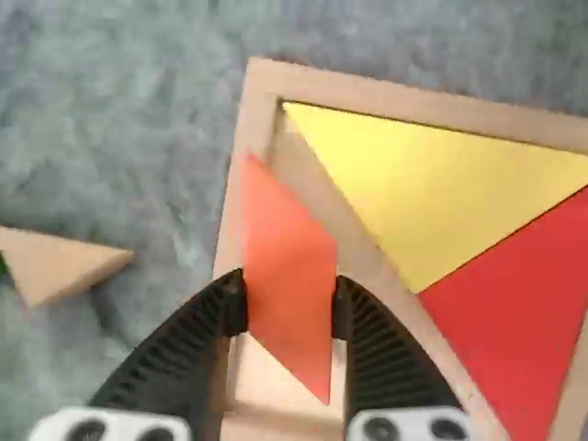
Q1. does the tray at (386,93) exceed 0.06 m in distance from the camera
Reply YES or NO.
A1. YES.

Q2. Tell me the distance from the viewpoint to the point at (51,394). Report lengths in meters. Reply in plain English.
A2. In camera coordinates, the point at (51,394) has a depth of 0.145 m.

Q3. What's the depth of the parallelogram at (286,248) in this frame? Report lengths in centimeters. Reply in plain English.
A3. From the lens, the parallelogram at (286,248) is about 12.0 cm away.

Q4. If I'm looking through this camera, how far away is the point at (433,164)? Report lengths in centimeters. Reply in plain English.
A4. Seen from the camera, the point at (433,164) lies at a depth of 12.0 cm.

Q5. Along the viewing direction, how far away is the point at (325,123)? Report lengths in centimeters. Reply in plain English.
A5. From where the picture was taken, the point at (325,123) is about 12.0 cm away.

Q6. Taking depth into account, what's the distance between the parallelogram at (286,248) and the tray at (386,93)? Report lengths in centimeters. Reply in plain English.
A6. The estimated distance from the tray at (386,93) to the parallelogram at (286,248) is 5.3 cm.

